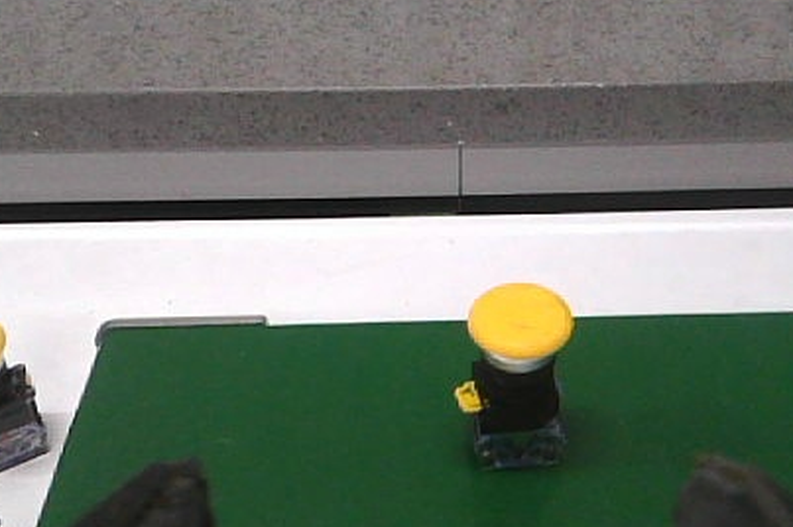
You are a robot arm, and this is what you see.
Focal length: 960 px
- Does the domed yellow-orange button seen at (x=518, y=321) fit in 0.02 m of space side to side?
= Nope.
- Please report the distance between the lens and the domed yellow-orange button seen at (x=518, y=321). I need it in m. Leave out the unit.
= 0.354
